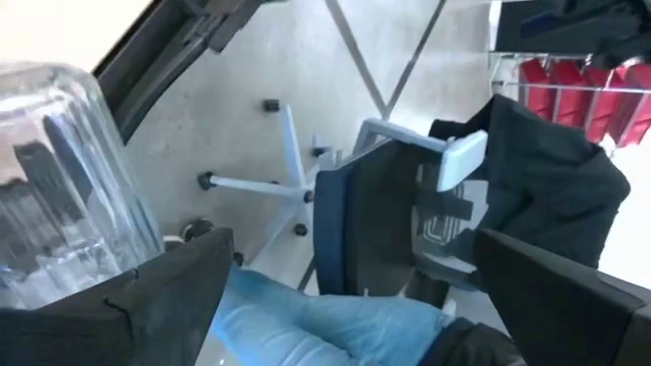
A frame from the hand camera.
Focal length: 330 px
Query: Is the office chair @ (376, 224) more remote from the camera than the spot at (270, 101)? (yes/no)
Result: No.
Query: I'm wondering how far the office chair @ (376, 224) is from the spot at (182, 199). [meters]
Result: 0.636 meters
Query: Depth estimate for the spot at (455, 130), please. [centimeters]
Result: 112.9 centimeters, roughly.
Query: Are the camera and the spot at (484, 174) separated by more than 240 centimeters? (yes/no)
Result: No.
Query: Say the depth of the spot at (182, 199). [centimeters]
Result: The depth is 108.3 centimeters.
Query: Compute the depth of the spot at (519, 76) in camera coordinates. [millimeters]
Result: 4288 millimeters from the camera.
